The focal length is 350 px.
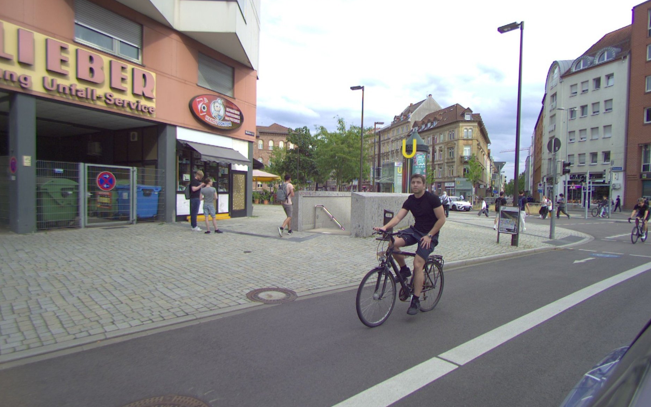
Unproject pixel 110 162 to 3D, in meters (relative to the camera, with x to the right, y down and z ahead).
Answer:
(-9.11, -1.66, 14.46)

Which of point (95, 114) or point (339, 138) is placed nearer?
point (95, 114)

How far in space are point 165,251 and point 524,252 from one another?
9.87 metres

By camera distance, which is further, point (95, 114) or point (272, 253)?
point (95, 114)

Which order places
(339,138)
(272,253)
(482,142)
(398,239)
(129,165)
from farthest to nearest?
(482,142) > (339,138) > (129,165) > (272,253) > (398,239)

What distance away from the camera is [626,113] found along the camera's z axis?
40191mm

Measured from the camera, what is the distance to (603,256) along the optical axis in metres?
9.78

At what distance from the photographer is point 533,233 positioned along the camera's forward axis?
14431 millimetres

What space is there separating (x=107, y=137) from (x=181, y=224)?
237 inches

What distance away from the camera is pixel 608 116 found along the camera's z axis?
42023 mm

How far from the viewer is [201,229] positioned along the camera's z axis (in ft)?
35.5

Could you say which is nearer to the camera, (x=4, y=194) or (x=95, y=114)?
(x=4, y=194)

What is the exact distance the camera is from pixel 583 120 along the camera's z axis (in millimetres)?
44715

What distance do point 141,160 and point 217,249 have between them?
7.47 meters

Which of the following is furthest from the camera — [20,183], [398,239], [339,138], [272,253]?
[339,138]

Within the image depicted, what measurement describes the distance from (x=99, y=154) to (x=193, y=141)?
17.7 ft

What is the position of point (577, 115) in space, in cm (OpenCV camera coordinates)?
(3240, -1096, 4560)

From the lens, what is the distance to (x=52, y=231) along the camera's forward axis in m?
9.21

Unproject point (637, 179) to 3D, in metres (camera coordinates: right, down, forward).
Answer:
(34.44, -2.58, 39.33)

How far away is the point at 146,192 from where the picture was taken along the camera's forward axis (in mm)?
12045

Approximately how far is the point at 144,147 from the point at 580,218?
27.7 metres

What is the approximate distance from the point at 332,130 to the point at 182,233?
22.7m

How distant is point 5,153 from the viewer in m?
9.20
